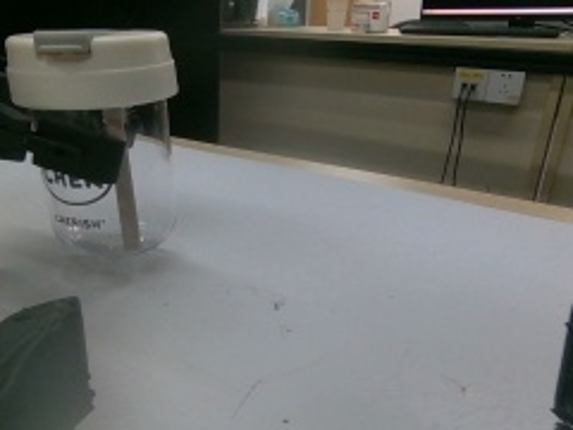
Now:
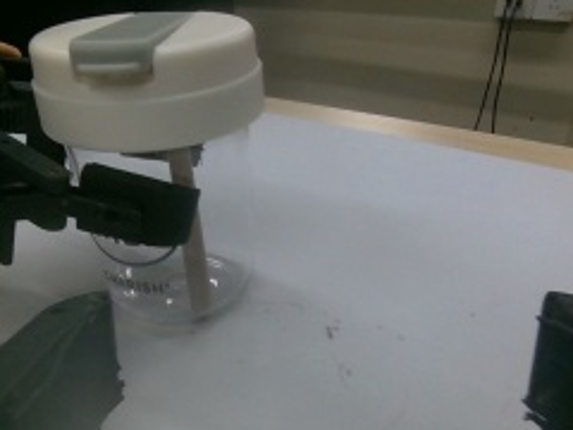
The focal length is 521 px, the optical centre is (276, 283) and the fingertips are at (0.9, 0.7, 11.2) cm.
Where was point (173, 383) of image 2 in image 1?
[117, 314]
